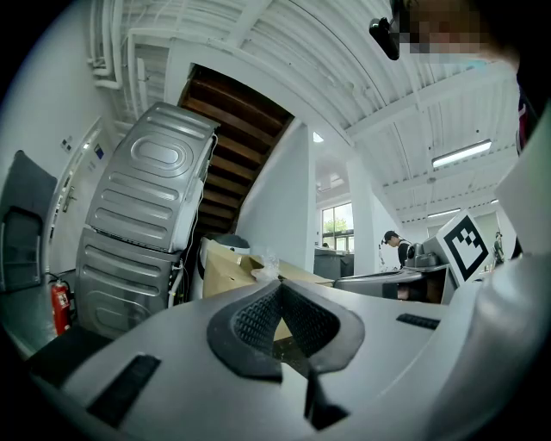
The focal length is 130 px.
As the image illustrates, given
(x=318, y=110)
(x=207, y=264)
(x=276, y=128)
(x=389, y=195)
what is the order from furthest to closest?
(x=389, y=195) > (x=276, y=128) > (x=318, y=110) > (x=207, y=264)

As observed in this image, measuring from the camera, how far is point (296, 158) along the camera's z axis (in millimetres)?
1326

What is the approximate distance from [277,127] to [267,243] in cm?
139.1

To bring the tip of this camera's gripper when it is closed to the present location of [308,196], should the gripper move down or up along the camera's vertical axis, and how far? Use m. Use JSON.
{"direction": "up", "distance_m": 0.227}

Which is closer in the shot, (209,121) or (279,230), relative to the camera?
(209,121)

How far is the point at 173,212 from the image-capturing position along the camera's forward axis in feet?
1.716

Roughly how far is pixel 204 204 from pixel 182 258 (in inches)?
58.02

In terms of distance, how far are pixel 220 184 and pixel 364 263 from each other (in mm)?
2119

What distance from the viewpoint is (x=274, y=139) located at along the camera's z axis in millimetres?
1542

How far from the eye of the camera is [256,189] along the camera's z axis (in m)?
2.075

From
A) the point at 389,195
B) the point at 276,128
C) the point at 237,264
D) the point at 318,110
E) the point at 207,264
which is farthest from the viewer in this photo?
the point at 389,195

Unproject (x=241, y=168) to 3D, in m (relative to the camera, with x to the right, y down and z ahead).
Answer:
(-0.495, -0.699, 1.729)

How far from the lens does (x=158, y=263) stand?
44.5 centimetres

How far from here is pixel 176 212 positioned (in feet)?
1.753

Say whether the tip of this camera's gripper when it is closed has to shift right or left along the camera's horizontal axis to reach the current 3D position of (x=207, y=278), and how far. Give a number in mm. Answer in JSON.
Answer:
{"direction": "left", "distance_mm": 355}

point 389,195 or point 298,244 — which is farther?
point 389,195

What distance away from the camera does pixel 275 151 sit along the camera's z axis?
1.904m

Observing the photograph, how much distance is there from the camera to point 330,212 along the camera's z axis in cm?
414.8

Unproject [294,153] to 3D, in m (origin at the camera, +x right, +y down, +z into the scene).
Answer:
(0.206, -0.730, 1.379)

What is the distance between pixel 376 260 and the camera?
120.2 centimetres

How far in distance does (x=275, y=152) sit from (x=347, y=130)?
1.080 meters

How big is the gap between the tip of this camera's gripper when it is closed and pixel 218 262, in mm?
606

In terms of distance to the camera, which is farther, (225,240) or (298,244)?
(225,240)

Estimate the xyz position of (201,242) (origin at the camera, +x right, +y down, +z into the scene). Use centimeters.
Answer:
(-80.3, 26.3, 127.3)

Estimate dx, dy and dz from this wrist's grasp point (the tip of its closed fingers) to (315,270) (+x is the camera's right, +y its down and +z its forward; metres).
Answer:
(0.337, 0.418, 0.974)

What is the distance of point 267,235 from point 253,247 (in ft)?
1.058

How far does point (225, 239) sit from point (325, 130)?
1.675 m
